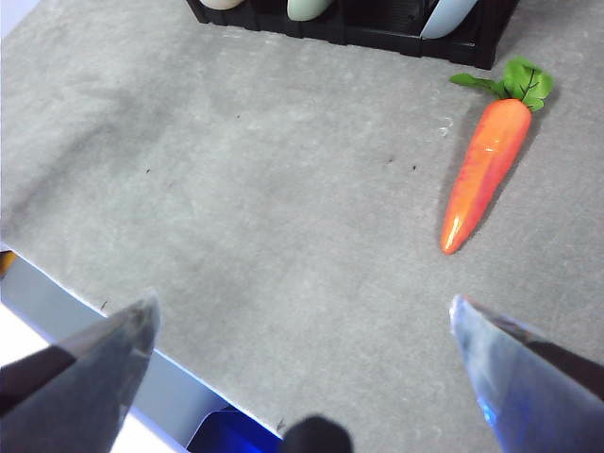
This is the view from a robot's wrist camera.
farther from viewpoint the point at <553, 187> vs the point at <5, 227>: the point at <5, 227>
distance from camera to the point at <284, 337>: 35.8 centimetres
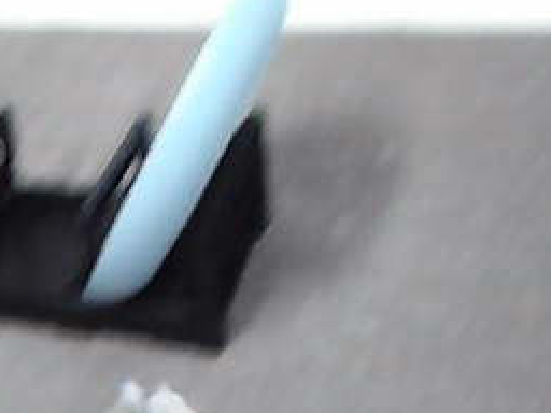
farther from viewpoint the point at <545, 340> vs the point at <478, 194>: the point at <478, 194>
distance from camera to the point at <162, 158>: 41.2 centimetres
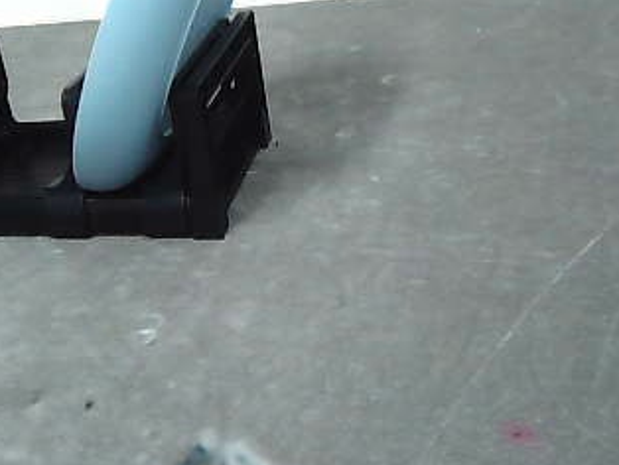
distance from camera to the point at <355, 196>: 46.1 centimetres
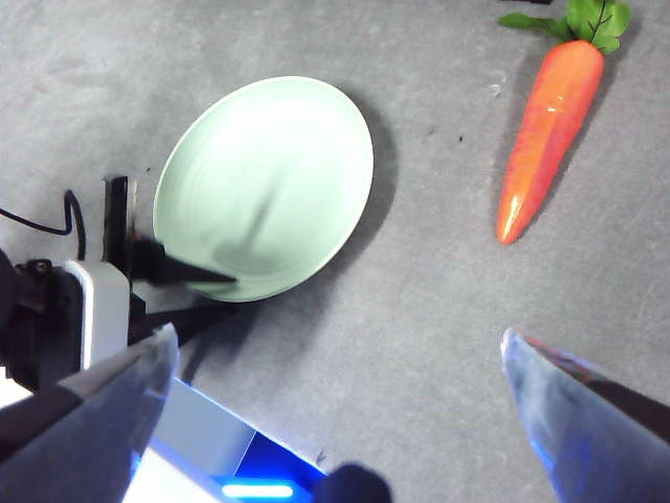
distance from camera to the point at <282, 309>: 36.6 centimetres
